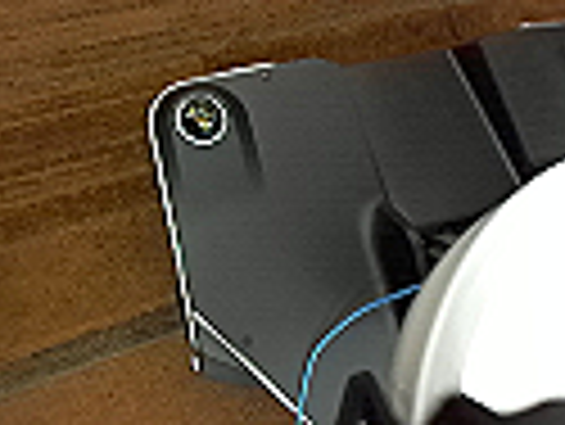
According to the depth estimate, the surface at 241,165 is 43.8 cm from the camera.
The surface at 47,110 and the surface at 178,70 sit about 22.2 cm from each other.
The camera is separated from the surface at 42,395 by 65.7 cm.
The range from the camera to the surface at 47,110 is 71.5 cm.
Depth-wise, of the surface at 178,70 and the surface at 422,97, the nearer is the surface at 422,97.
